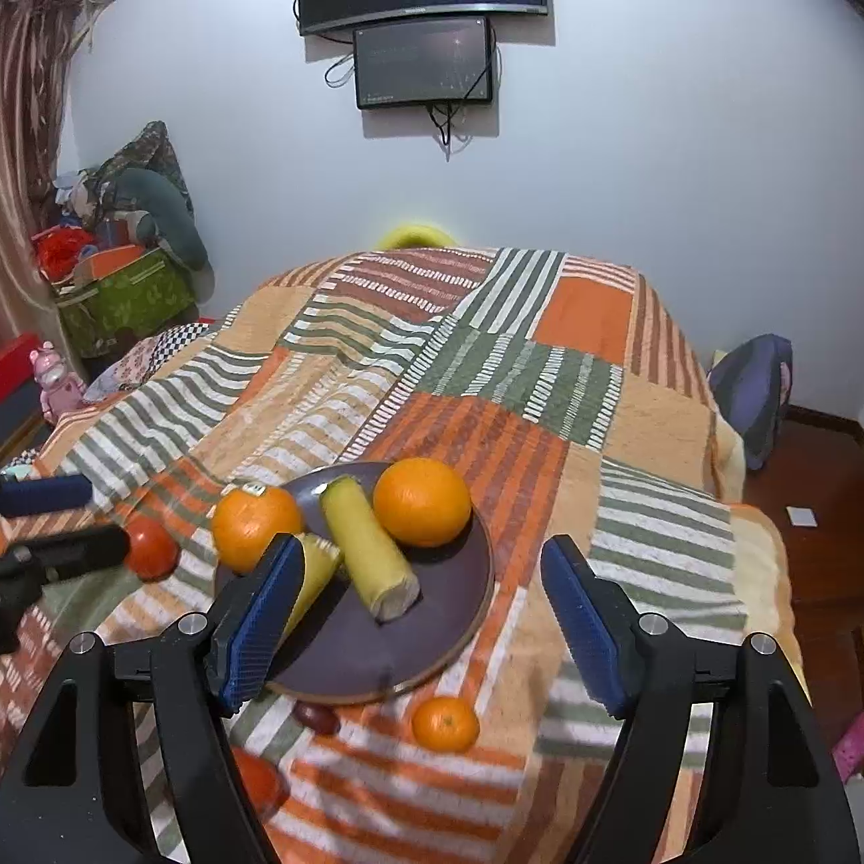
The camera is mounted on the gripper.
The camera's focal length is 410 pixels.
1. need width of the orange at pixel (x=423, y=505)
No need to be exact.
6 centimeters
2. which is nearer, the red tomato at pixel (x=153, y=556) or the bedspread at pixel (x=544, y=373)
the red tomato
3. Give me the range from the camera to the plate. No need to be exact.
22 centimeters
